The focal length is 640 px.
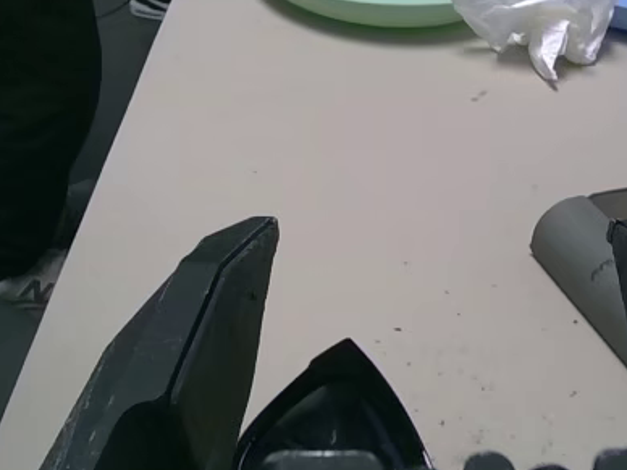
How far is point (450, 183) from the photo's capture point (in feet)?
0.930

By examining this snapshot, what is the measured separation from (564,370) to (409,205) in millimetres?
93

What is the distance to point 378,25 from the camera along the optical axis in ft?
1.274

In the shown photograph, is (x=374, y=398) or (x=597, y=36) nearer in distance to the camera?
(x=374, y=398)

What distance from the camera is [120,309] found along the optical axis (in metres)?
0.221

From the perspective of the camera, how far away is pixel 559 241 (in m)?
0.238

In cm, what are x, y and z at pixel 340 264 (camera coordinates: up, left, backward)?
(-1.0, -1.0, -24.3)

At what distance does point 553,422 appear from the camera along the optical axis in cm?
19.8

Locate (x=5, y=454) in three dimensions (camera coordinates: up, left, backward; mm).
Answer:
(-58, 81, -182)

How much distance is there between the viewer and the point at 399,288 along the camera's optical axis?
0.774 feet

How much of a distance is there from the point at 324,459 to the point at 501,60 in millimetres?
358

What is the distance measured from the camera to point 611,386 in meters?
0.209

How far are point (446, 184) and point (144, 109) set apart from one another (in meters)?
0.147

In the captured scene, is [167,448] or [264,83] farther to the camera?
[264,83]

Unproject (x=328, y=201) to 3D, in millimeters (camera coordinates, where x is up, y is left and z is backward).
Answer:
(15, -7, -269)

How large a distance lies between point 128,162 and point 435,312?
0.144m

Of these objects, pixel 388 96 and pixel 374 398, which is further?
pixel 388 96

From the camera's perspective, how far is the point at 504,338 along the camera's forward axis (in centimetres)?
22.1

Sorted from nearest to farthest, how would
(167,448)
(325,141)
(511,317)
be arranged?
(167,448) → (511,317) → (325,141)

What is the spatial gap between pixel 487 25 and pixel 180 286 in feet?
1.082

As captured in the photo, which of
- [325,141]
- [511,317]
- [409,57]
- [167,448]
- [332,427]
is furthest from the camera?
[409,57]

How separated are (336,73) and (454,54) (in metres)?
0.082

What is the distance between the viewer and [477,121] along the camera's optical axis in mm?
322
